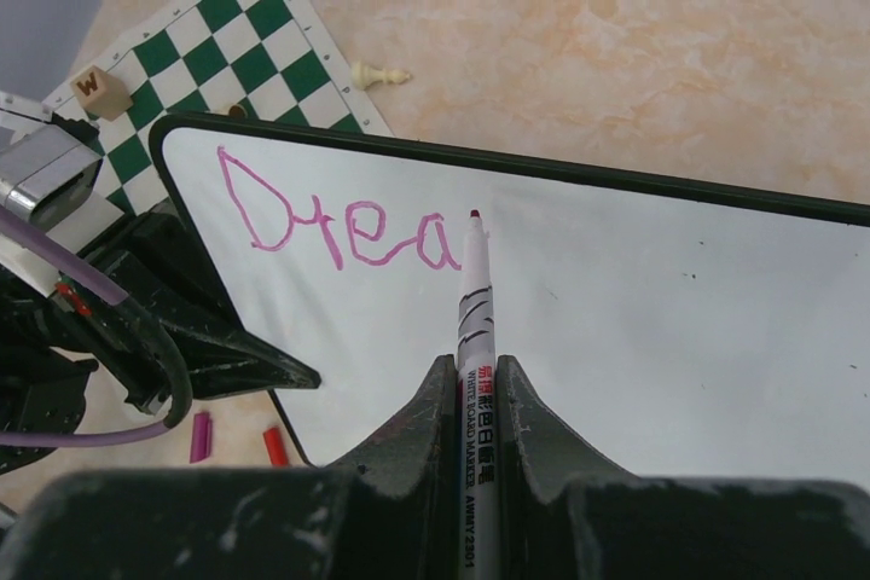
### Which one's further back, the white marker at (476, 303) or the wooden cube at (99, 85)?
wooden cube

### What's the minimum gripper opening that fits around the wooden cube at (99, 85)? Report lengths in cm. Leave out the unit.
4

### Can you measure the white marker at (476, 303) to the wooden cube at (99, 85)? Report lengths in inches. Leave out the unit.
20

